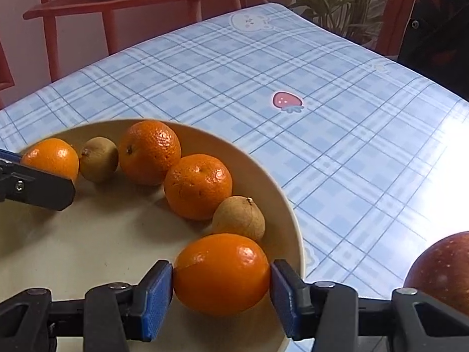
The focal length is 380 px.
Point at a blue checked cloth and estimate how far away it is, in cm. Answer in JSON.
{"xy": [384, 165], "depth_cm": 24.5}
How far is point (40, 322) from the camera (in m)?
0.07
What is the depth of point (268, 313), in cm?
15.3
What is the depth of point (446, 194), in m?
0.22
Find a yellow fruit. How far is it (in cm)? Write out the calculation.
Pixel: (236, 215)
Edges: (215, 212), (265, 221)
Size in the image = sqrt((265 - 215)**2 + (221 - 212)**2) = 51 px
Physical size ~ 2.5 cm
Depth = focal length * physical size / size in the image = 380 * 2.5 / 51 = 18.6 cm
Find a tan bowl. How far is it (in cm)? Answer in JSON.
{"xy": [119, 226], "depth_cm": 20.6}
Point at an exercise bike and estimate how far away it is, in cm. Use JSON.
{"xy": [451, 42], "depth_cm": 87.4}
